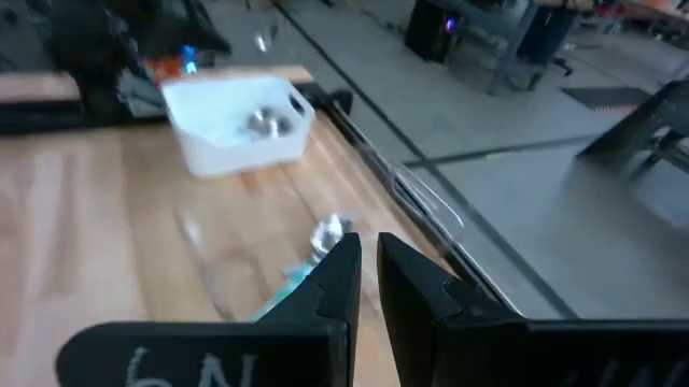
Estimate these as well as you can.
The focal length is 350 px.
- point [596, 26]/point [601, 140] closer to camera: Point [601, 140]
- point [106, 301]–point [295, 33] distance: 350 centimetres
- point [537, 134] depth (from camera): 274 centimetres
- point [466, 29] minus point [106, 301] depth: 307 centimetres
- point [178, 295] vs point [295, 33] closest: Point [178, 295]
